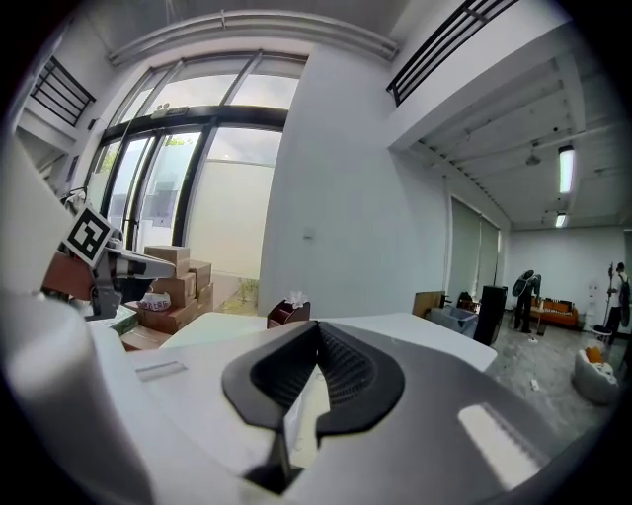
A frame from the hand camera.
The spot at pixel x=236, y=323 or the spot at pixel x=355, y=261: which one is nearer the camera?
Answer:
The spot at pixel x=236, y=323, it seems.
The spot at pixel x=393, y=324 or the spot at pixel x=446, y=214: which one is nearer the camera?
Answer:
The spot at pixel x=393, y=324, it seems.
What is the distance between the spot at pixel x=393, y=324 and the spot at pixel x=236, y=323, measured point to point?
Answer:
Around 2.5 ft, point to point.
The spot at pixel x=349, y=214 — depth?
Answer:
The depth is 4.4 ft.
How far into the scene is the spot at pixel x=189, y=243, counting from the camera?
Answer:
About 4.3 ft.
